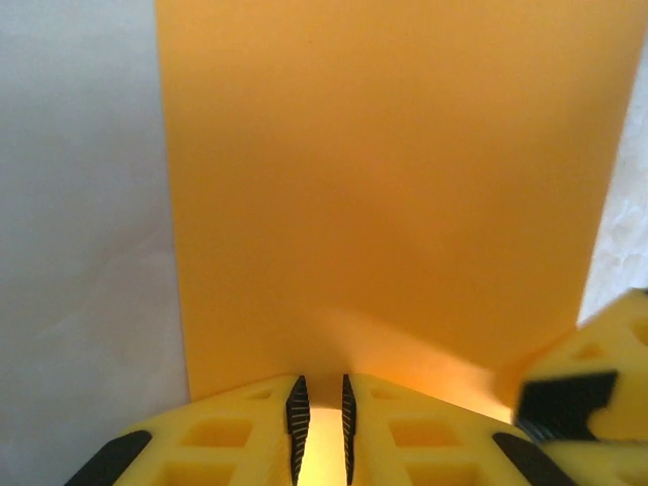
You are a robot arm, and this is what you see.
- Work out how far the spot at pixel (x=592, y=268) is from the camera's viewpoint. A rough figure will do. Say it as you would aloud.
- Sixteen centimetres
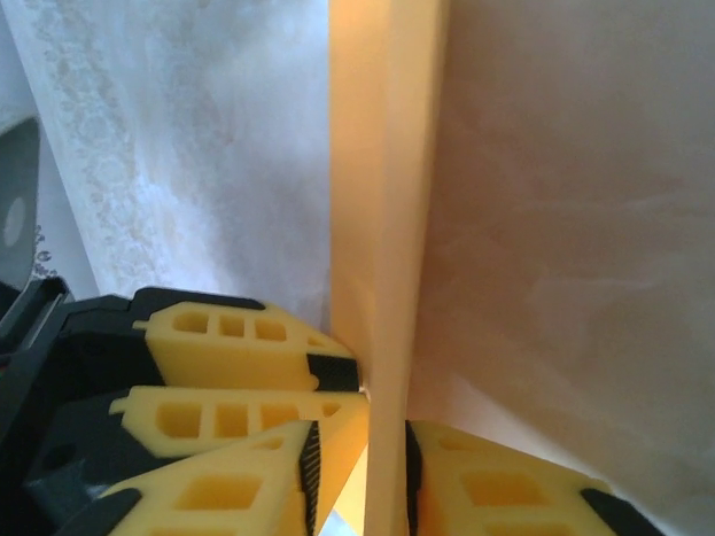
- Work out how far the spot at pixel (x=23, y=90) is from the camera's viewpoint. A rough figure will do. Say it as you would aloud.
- Fifty-four centimetres
